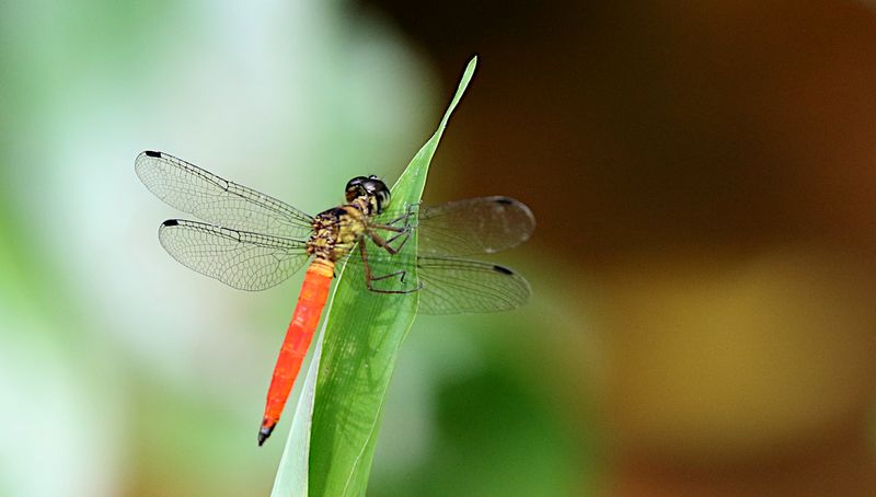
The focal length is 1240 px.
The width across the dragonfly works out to 5.0 cm.
